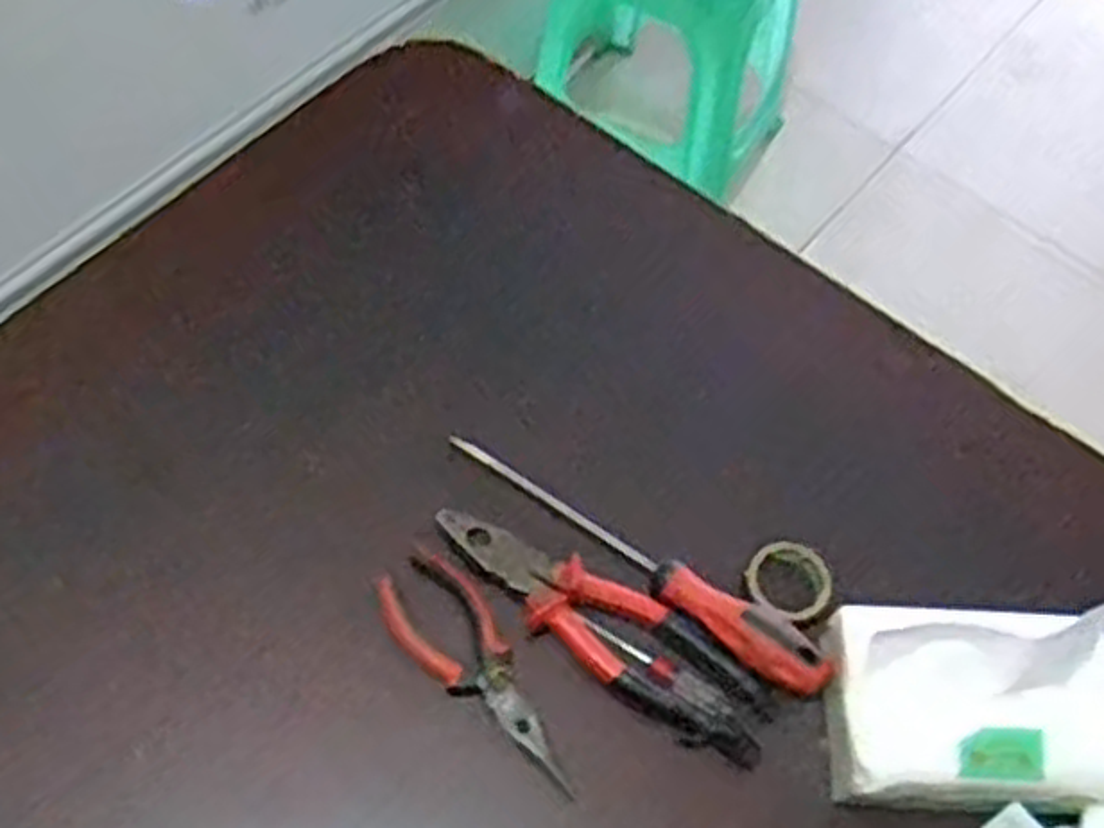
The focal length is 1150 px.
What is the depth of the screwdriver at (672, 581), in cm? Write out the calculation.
Edge pixels: (454, 436), (800, 695)
Physical span parallel to the image plane ≈ 24.3 cm
Span in the image = √((800 − 454)² + (695 − 436)²) = 432 px
Depth = focal length × physical span ÷ span in the image = 1150 × 24.3 ÷ 432 = 64.7 cm
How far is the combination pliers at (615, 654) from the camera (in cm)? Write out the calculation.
Edge pixels: (436, 513), (757, 763)
Physical span parallel to the image plane ≈ 22.1 cm
Span in the image = √((757 − 436)² + (763 − 513)²) = 407 px
Depth = focal length × physical span ÷ span in the image = 1150 × 22.1 ÷ 407 = 62.4 cm
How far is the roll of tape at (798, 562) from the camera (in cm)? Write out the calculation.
Edge pixels: (743, 582), (833, 582)
Physical span parallel to the image plane ≈ 5.1 cm
Span in the image = 833 − 743 = 90 px
Depth = focal length × physical span ÷ span in the image = 1150 × 5.1 ÷ 90 = 65.2 cm
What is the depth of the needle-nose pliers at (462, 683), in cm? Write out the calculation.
Edge pixels: (376, 591), (572, 789)
Physical span parallel to the image plane ≈ 14.9 cm
Span in the image = √((572 − 376)² + (789 − 591)²) = 279 px
Depth = focal length × physical span ÷ span in the image = 1150 × 14.9 ÷ 279 = 61.4 cm
